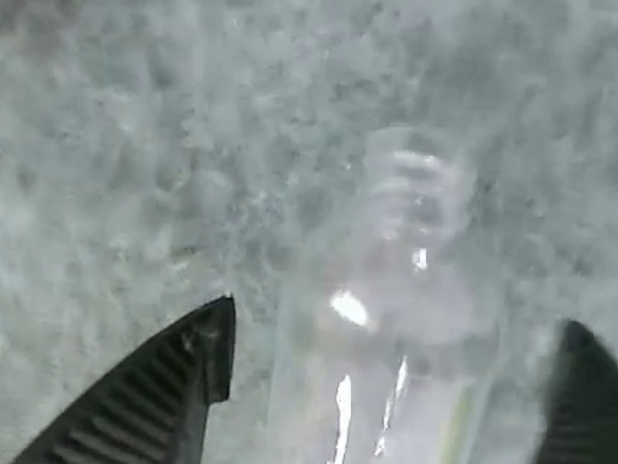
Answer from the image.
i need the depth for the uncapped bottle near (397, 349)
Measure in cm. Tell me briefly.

In this image, the depth of the uncapped bottle near (397, 349) is roughly 14.2 cm.

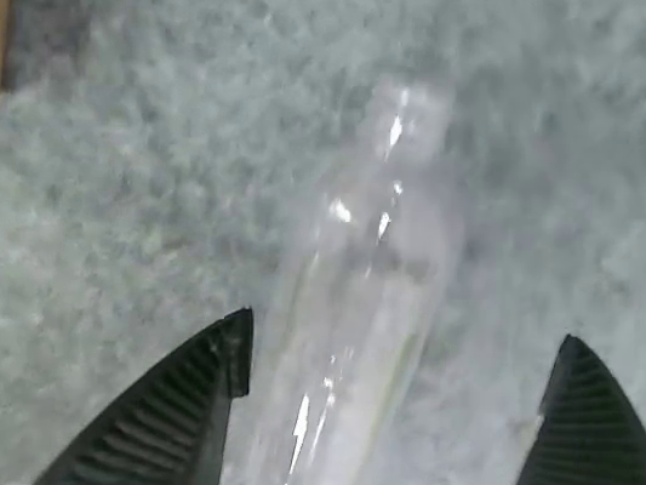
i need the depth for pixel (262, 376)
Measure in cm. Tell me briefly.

In this image, the depth of pixel (262, 376) is roughly 18.3 cm.

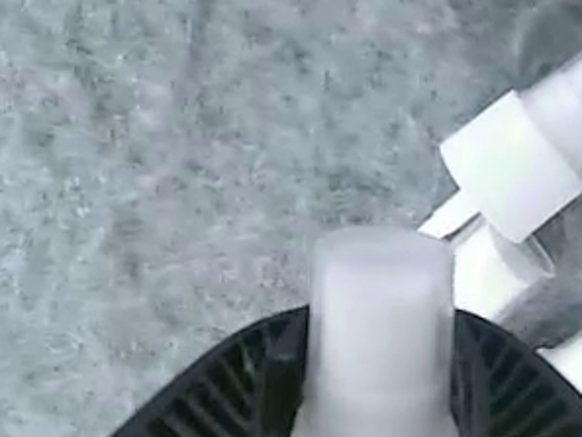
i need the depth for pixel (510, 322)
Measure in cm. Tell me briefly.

In this image, the depth of pixel (510, 322) is roughly 17.7 cm.

